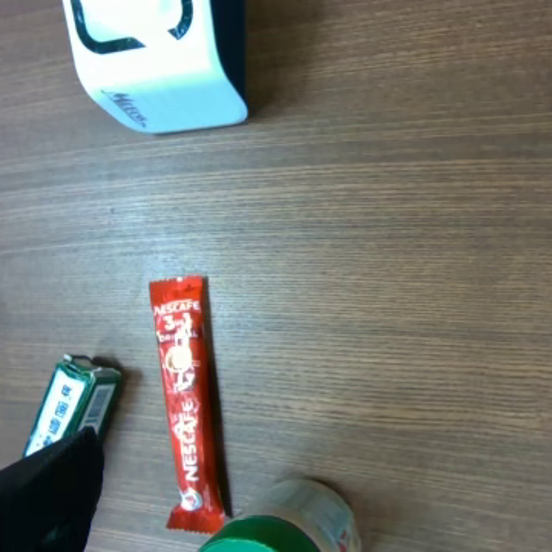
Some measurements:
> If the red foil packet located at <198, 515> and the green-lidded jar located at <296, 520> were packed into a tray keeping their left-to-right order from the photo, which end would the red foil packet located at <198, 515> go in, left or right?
left
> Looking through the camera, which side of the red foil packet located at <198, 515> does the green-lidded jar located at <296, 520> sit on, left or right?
right
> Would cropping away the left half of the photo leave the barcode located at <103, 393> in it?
no
